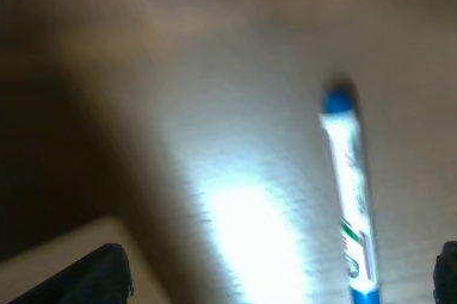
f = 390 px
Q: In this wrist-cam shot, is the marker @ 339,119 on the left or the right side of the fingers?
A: Relative to the end effector, the marker @ 339,119 falls on the right.
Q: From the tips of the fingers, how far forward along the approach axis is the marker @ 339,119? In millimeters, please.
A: The along-axis distance from the fingertips to the marker @ 339,119 works out to 86 millimeters.
